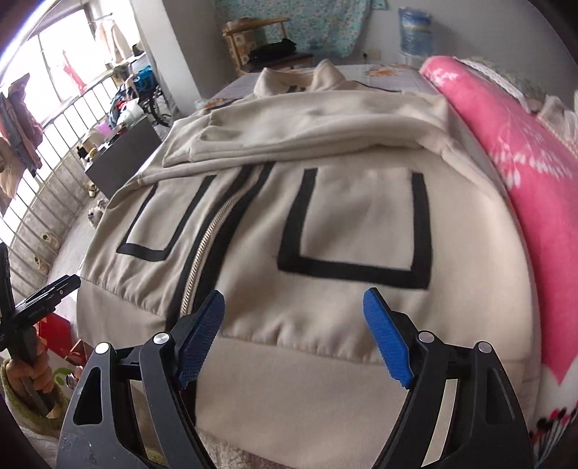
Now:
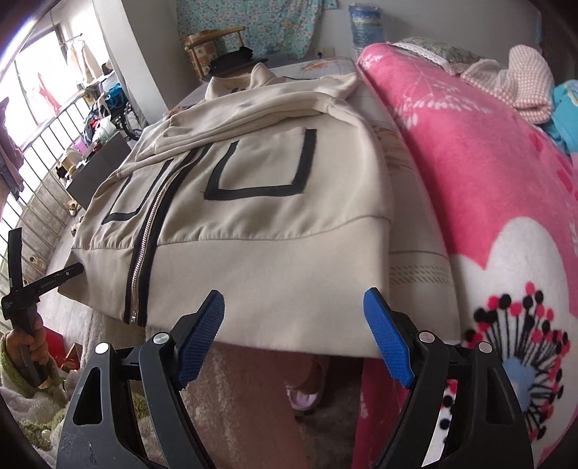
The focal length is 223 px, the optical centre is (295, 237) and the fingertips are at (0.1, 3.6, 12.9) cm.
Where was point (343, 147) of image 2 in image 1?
[465, 216]
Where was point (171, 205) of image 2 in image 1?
[224, 263]
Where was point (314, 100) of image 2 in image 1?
[423, 132]
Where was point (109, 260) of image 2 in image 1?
[129, 320]
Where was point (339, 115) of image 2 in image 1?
[459, 166]
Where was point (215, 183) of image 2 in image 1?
[294, 244]
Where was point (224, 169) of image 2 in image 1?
[307, 221]
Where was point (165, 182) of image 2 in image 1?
[212, 217]
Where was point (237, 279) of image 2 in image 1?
[344, 415]
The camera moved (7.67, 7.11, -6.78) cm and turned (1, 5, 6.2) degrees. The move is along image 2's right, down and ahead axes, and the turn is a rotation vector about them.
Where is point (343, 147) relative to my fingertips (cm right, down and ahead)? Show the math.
Same point in image 1: (465, 216)
Lens distortion: too large to triangulate
Depth ≈ 23.3 cm
Right of the camera ≈ 5.4 cm
Down from the camera ≈ -10.2 cm
Offset = (right, down, depth) − fingertips = (5.4, -10.2, 23.3) − (0.1, 3.6, 12.9) = (5.3, -13.8, 10.4) cm
If I closed now, would that point be between the fingertips? no
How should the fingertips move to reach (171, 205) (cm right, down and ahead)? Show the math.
Same point in image 1: (224, 263)
Lens distortion: too large to triangulate
Depth ≈ 22.6 cm
Right of the camera ≈ -14.3 cm
Down from the camera ≈ -3.7 cm
Offset = (right, down, depth) − fingertips = (-14.3, -3.7, 22.6) − (0.1, 3.6, 12.9) = (-14.4, -7.3, 9.7) cm
If I closed now, would that point be between the fingertips? no
